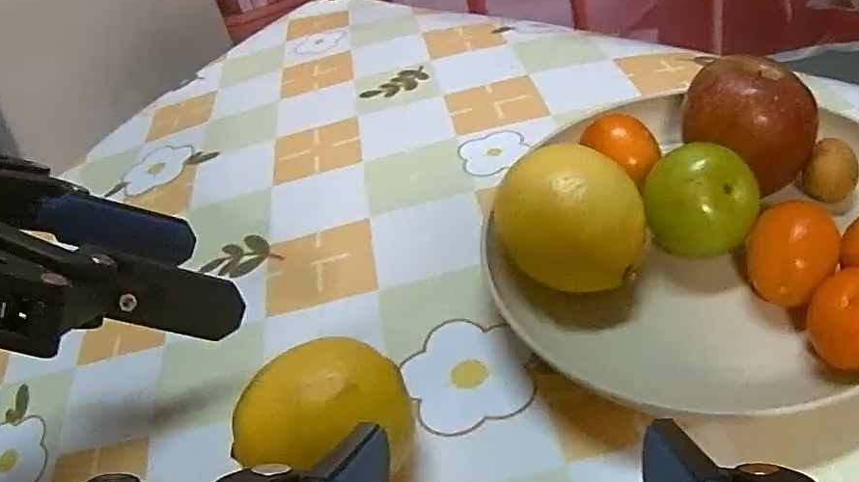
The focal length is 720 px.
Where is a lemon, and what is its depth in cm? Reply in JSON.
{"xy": [568, 213], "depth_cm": 26.1}
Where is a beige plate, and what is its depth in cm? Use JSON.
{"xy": [685, 339], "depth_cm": 26.5}
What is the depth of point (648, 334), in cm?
26.9
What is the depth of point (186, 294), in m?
0.195
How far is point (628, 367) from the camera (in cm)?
25.8
